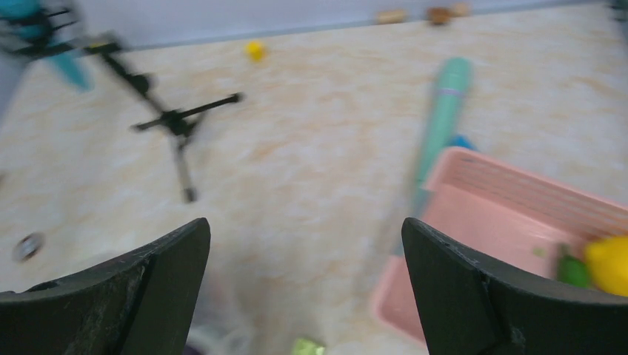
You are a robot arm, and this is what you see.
### Estimate how far the basket at column 474, row 229 sits to the left or right of the gripper tips.
(1) 20.4 centimeters to the right
(2) 20.4 centimeters to the left
1

### How far across, left or right, is the green vegetable at column 570, row 270 from the jaws?
(1) 27.7 centimeters to the right
(2) 27.7 centimeters to the left
1

### my fingertips and the teal pen at column 443, row 118, less than 80 centimeters apart?
(1) No
(2) Yes
2

### How far ahead of the fingertips is the basket at column 474, row 229, measured along the gripper's pointing direction?
(1) 12.8 centimeters
(2) 19.5 centimeters
1

